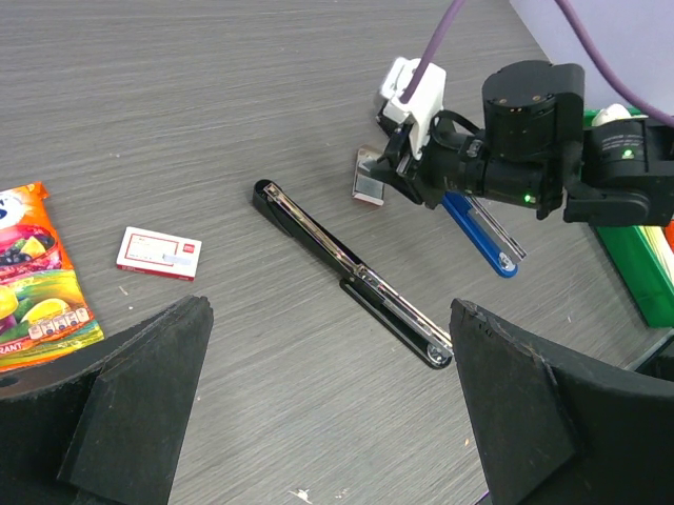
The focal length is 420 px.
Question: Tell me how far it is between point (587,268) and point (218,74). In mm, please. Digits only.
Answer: 589

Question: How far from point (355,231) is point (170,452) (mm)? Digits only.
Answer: 392

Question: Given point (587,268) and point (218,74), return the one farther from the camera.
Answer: point (587,268)

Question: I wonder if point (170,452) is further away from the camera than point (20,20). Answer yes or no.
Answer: No.

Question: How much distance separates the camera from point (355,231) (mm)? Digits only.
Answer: 491

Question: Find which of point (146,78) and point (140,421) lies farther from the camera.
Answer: point (146,78)

